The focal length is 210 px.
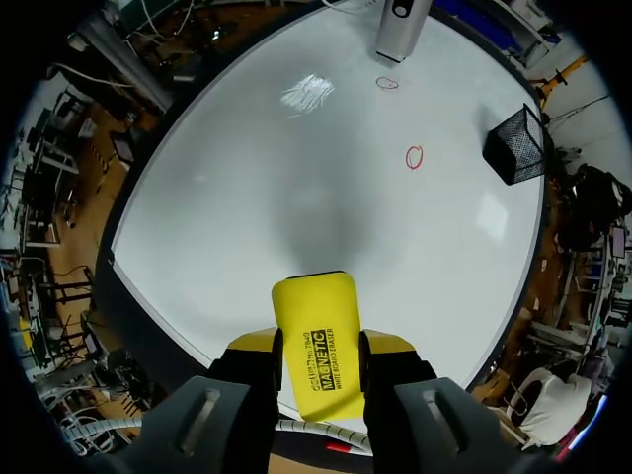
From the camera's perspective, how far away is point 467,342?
20.6cm

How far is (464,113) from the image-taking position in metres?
0.22

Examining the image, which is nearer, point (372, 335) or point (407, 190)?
point (372, 335)

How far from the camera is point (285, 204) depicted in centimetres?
21.1

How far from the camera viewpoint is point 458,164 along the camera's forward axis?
21.6 cm

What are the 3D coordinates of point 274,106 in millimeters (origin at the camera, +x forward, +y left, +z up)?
(217, 59, 170)

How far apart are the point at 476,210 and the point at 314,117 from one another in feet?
0.77

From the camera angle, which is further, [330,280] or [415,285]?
[415,285]

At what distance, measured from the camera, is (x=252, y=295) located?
207 mm

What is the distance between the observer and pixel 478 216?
21.3cm

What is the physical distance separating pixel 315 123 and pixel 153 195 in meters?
0.23

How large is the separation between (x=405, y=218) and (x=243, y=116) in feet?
0.76

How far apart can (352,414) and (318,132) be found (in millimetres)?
259

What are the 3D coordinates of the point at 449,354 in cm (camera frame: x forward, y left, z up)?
(20.5, -16.9, -14.7)

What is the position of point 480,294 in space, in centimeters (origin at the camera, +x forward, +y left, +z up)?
(20.9, -21.0, -7.0)

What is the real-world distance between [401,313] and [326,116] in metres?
0.24

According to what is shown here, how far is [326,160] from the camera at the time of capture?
0.21 metres

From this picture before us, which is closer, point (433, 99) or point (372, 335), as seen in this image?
point (372, 335)

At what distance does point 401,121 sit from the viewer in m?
0.22

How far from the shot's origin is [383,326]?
207 millimetres

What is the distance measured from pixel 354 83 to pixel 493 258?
303 millimetres
